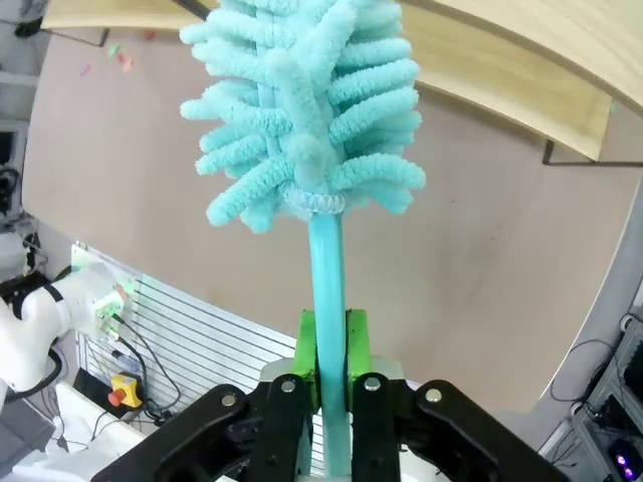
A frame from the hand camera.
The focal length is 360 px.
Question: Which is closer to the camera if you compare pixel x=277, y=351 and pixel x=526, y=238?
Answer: pixel x=526, y=238

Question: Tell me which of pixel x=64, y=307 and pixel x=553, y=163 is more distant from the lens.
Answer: pixel x=64, y=307

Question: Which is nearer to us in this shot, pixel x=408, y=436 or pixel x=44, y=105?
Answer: pixel x=408, y=436

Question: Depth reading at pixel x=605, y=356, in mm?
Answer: 1242 millimetres

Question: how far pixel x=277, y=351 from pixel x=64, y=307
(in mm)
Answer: 486 millimetres

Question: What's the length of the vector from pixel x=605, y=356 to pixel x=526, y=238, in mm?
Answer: 1346 millimetres

